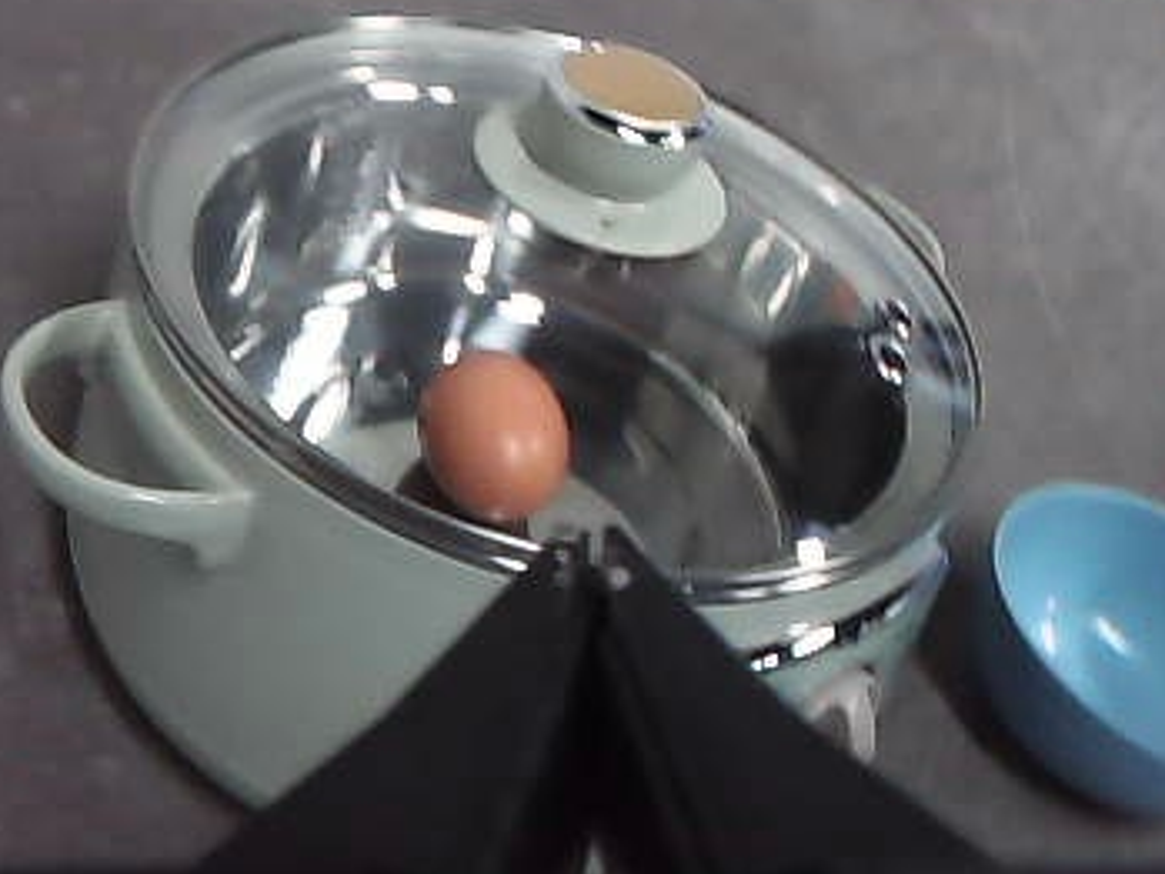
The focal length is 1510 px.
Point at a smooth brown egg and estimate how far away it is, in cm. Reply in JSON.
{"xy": [492, 431], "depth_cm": 43.4}
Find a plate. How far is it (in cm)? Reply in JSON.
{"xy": [1163, 645], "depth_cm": 53.2}
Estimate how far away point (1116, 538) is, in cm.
53.7
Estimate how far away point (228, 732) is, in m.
0.376
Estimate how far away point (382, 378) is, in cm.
49.9
